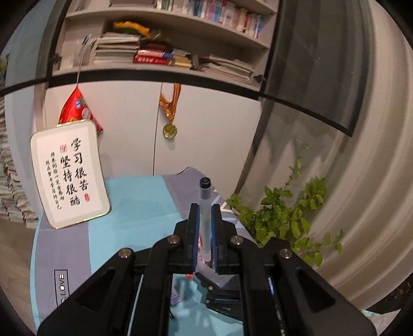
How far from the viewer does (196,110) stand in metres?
0.653

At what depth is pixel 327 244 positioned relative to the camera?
48.5 centimetres

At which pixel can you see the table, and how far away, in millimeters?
[144, 196], 439 millimeters

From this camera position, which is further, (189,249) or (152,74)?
(152,74)

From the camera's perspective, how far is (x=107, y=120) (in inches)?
20.18

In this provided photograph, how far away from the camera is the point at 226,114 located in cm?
72.2

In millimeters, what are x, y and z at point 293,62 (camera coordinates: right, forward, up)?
(448, 592, 542)

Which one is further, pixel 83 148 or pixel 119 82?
pixel 119 82

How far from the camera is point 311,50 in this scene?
477 millimetres

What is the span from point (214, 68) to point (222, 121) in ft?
0.946

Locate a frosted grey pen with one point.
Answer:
(205, 214)

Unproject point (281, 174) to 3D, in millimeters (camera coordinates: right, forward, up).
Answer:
(401, 786, -36)

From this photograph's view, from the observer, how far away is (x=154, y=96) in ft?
1.802

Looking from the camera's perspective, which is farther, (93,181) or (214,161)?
(214,161)

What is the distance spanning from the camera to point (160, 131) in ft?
2.100

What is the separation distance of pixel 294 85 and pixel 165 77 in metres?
0.615

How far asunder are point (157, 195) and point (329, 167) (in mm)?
742

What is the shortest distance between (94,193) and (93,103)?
0.364 meters

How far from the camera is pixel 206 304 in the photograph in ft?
0.563
